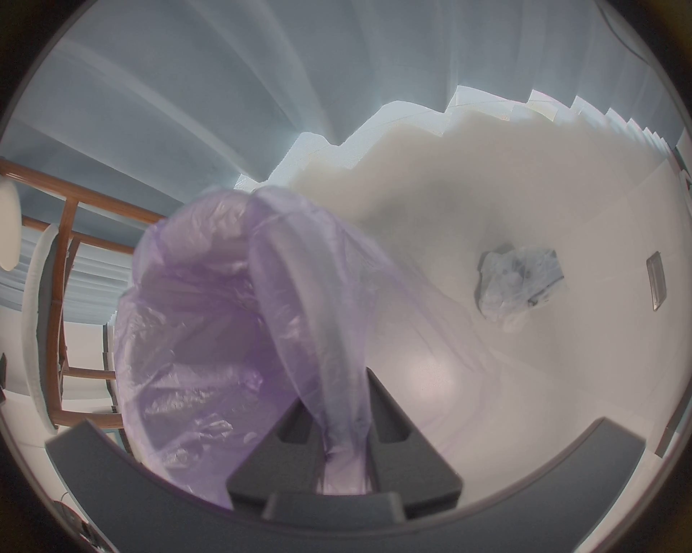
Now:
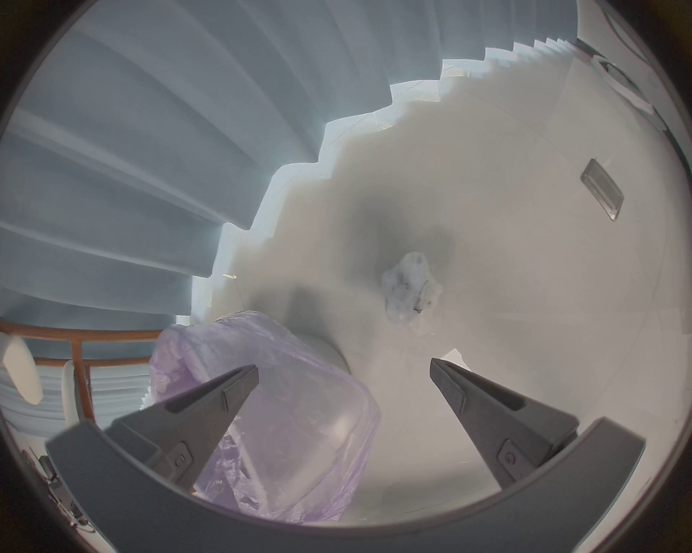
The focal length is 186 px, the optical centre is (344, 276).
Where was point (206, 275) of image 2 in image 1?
[259, 178]
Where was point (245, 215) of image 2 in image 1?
[343, 128]
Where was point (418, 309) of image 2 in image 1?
[535, 302]
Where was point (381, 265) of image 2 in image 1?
[485, 244]
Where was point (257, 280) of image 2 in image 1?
[324, 205]
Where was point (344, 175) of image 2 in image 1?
[466, 141]
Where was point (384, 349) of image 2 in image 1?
[458, 333]
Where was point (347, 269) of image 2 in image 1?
[447, 233]
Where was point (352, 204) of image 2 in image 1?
[469, 171]
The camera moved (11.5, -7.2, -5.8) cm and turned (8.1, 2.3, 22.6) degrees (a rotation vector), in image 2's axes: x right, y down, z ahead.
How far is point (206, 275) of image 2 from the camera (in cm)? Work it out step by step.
In image 1: (259, 178)
Lens distortion: too large to triangulate
Depth ≈ 42.7 cm
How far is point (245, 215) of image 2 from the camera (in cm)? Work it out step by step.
In image 1: (343, 128)
Lens distortion: too large to triangulate
Depth ≈ 38.4 cm
